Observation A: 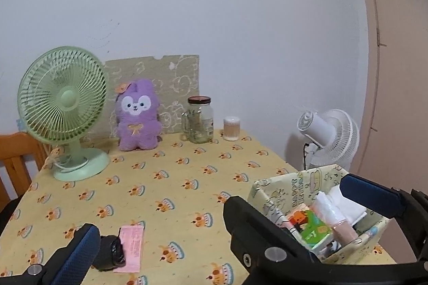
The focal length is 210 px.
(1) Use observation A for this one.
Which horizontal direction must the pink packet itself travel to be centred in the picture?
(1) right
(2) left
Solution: (1) right
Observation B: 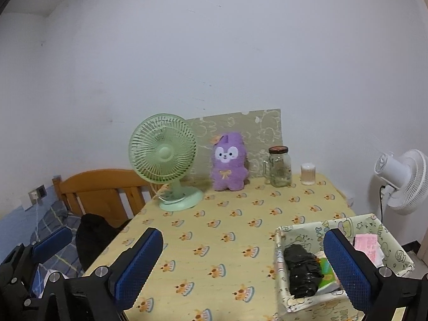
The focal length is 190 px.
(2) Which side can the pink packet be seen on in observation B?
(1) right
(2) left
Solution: (1) right
